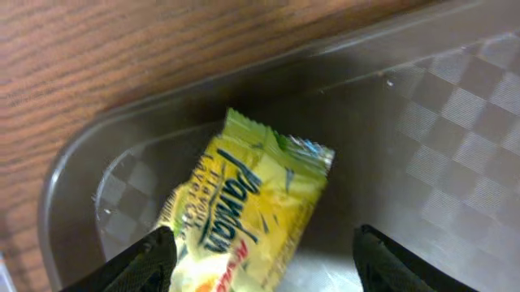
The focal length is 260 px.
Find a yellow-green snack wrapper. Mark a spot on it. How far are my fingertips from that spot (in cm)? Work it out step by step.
Where the fingertips would meet: pixel (259, 239), depth ≈ 9.5 cm
Yellow-green snack wrapper: pixel (252, 207), depth ≈ 9.8 cm
Ahead = object depth - fingertip depth = 9.8 - 9.5 = 0.3 cm
Right of the fingertips ≈ -0.3 cm
Down from the fingertips ≈ -1.1 cm
Straight-line distance = sqrt(ahead^2 + right^2 + down^2) = sqrt(0.3^2 + (-0.3)^2 + (-1.1)^2) = 1.2 cm
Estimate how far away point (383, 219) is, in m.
0.106
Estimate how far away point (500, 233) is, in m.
0.102
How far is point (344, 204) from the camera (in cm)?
10.8
